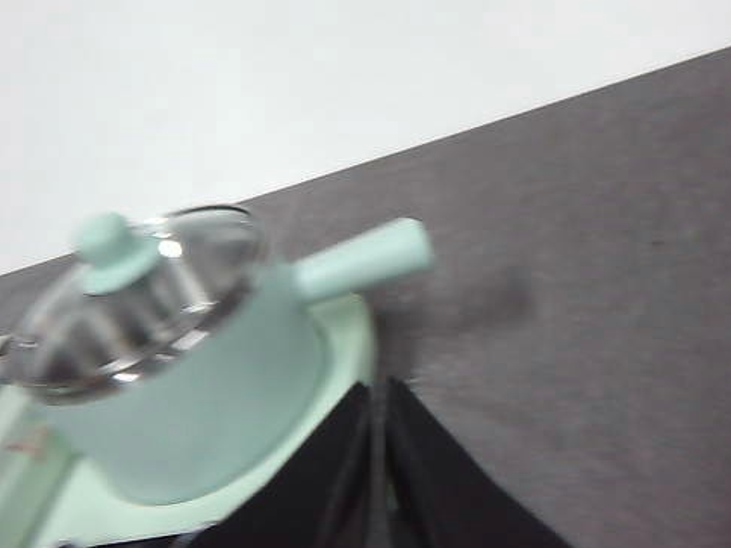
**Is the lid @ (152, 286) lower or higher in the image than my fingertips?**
higher

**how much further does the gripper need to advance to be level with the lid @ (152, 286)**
about 23.3 centimetres

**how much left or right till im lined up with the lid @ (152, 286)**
left: 12.1 centimetres

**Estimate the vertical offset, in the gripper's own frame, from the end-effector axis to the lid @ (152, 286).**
down: 8.6 centimetres

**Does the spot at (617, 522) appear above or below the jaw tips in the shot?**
below

